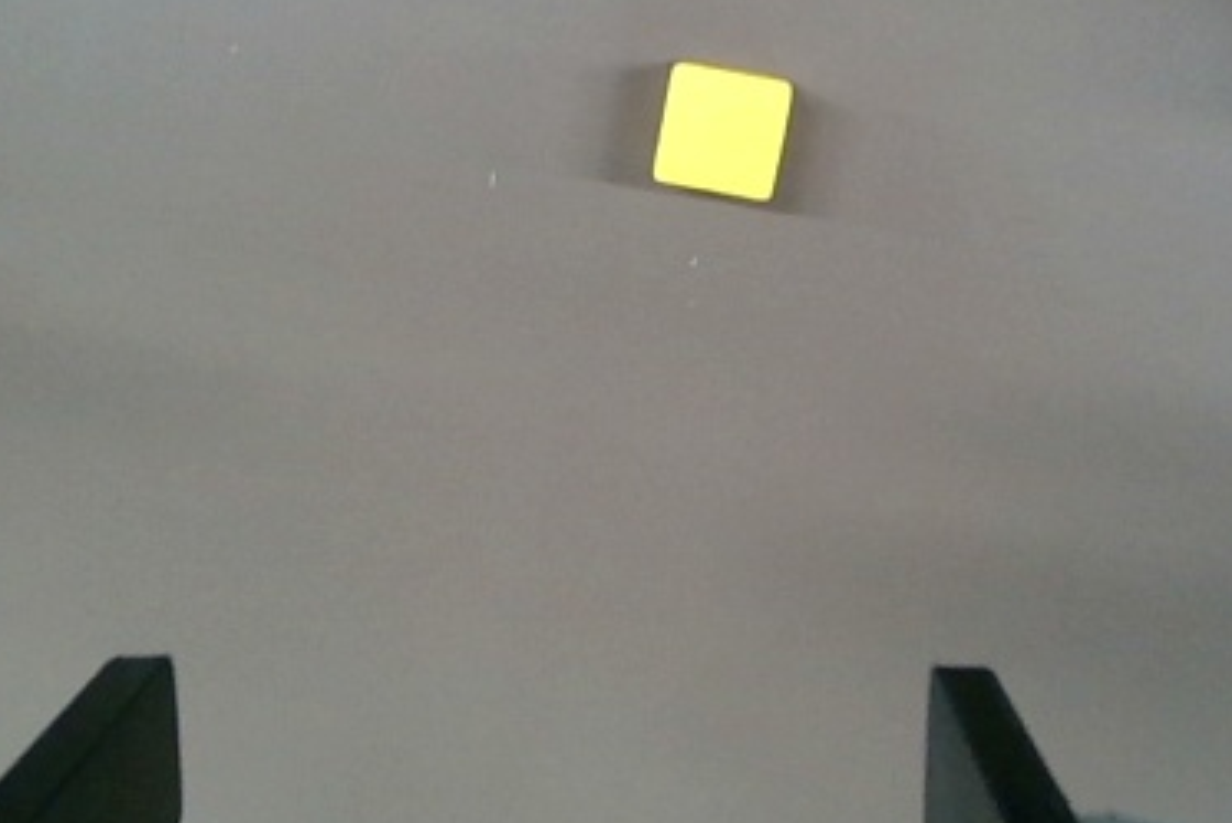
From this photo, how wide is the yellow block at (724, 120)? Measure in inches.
2.0 inches
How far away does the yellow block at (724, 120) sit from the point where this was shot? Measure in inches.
20.5 inches
